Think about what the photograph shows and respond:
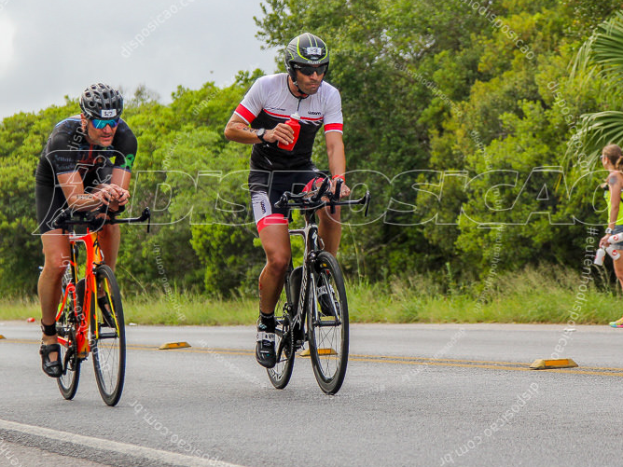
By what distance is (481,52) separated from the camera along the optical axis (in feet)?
97.6

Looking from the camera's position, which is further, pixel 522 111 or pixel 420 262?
pixel 420 262

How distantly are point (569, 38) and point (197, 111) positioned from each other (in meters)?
21.5

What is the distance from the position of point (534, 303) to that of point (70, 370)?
9028mm

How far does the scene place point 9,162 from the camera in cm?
4880

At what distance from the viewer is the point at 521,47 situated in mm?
26416

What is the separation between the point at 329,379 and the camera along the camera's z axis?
252 inches

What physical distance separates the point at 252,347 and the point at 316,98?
5085 millimetres

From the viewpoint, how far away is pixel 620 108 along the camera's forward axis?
16732 mm

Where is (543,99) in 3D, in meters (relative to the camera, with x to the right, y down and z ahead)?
(5.96, -3.46, 24.17)

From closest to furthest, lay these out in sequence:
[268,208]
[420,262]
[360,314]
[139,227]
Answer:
[268,208] → [360,314] → [420,262] → [139,227]

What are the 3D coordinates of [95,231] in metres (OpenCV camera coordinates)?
(-1.51, -0.01, 6.64)

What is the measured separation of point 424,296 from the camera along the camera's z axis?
58.8 ft

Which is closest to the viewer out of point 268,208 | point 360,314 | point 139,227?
point 268,208

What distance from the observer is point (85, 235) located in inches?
260

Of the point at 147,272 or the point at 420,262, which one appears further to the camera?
the point at 147,272

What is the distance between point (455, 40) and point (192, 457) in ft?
93.3

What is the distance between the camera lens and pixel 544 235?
74.8 ft

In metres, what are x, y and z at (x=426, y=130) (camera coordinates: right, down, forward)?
(3.76, -3.35, 30.74)

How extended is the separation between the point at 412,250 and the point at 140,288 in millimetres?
13166

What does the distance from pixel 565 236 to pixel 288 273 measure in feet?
58.9

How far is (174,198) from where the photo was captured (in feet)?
120
